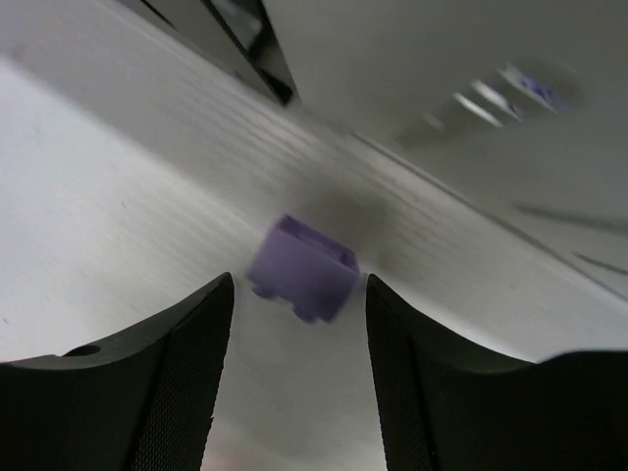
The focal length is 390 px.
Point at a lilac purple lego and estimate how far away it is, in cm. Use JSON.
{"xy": [302, 270], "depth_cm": 11.7}
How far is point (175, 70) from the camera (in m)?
0.139
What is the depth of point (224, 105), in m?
0.141
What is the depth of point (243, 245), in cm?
15.0
